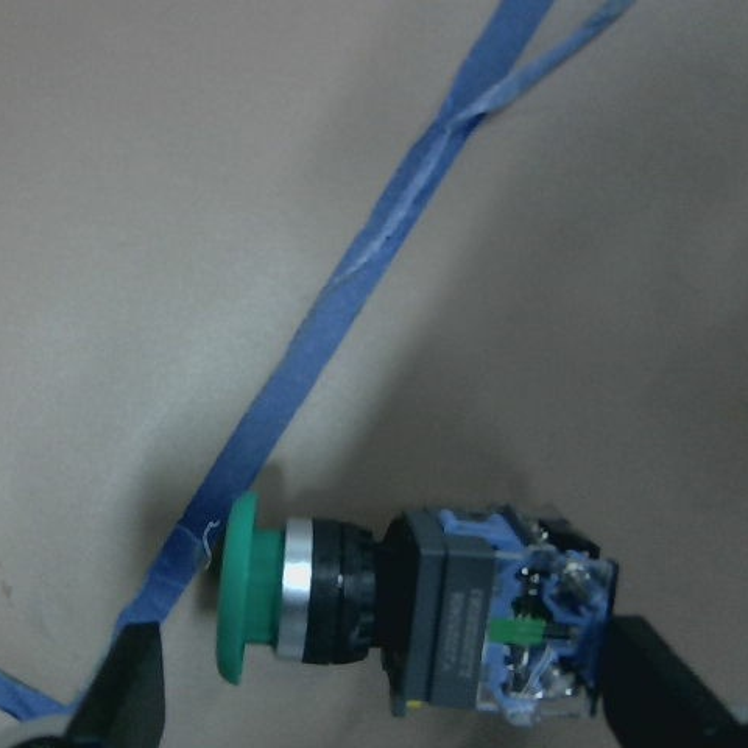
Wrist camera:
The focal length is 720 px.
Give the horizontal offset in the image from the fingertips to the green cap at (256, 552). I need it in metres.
0.025m to the left
